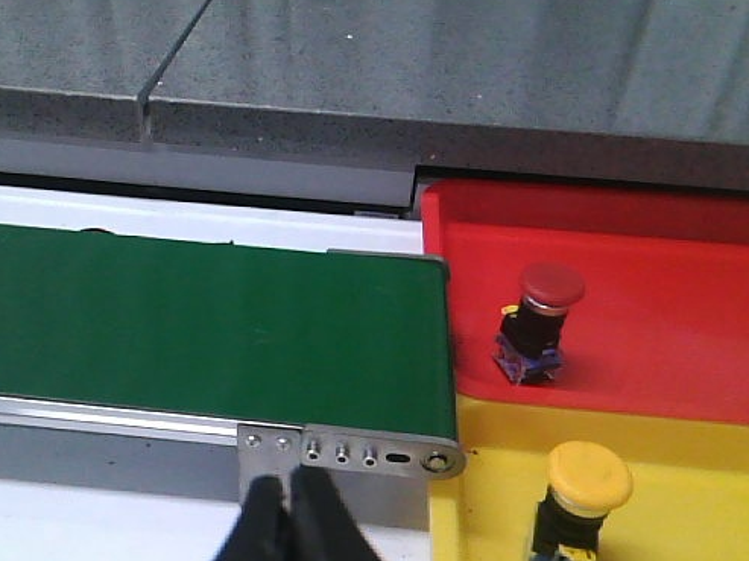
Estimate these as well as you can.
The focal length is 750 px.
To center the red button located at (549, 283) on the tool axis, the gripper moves 15.3 cm right and 6.1 cm down.
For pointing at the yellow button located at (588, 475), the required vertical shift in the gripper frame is down.
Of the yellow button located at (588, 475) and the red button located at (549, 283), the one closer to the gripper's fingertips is the yellow button.
